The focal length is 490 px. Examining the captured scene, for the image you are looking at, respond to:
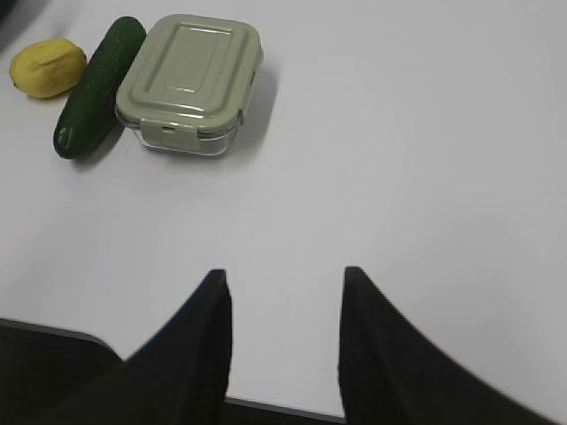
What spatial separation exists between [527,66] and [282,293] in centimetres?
36.0

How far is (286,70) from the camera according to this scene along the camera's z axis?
491mm

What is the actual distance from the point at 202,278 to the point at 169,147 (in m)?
0.115

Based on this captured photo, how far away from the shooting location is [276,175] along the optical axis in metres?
0.417

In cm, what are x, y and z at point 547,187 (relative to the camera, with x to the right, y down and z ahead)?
(22.5, -2.2, 41.5)

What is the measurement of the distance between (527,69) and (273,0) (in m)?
0.286

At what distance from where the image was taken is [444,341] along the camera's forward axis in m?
0.339

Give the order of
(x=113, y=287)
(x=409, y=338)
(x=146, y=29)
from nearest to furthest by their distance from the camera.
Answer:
(x=409, y=338), (x=113, y=287), (x=146, y=29)

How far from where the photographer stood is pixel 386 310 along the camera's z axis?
0.097m

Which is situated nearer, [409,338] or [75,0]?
[409,338]

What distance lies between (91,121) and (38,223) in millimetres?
95

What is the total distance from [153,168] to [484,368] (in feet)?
0.976

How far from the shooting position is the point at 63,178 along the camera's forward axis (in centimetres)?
41.3

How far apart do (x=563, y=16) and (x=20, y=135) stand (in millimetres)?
587

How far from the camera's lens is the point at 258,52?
44.5 centimetres

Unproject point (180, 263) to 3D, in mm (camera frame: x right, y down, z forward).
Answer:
(-78, 38, 370)

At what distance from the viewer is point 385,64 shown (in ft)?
1.640

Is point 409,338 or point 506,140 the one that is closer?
point 409,338

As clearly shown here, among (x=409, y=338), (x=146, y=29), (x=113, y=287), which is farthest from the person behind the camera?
(x=146, y=29)

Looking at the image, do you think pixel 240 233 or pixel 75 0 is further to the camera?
pixel 75 0

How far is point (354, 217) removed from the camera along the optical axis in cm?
39.4

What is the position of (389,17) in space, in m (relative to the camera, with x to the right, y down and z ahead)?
(0.119, -0.219, 0.544)

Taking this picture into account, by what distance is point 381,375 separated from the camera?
0.078 metres
